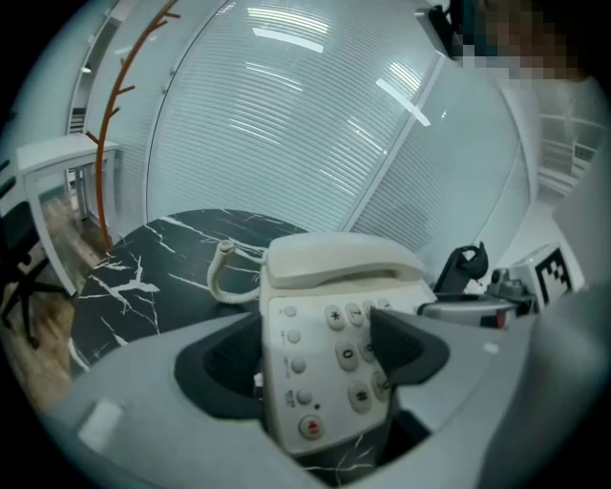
how far the keys near (x=348, y=355) from the point at (x=239, y=178)
Options: 31.1 cm | 149.2 cm | 68.1 cm
-> 68.1 cm
what is distance of the keys near (x=348, y=355) to the camera
Options: 7.6 cm | 5.2 cm
-> 7.6 cm
Which has the larger distance to the camera, the point at (x=344, y=153) or the point at (x=397, y=282)?
Options: the point at (x=344, y=153) | the point at (x=397, y=282)
-> the point at (x=344, y=153)
Looking from the camera, how much further away is the point at (x=239, y=178) than the point at (x=295, y=360)?
Options: 13.2 cm | 6.9 cm | 25.4 cm | 48.8 cm
-> 48.8 cm
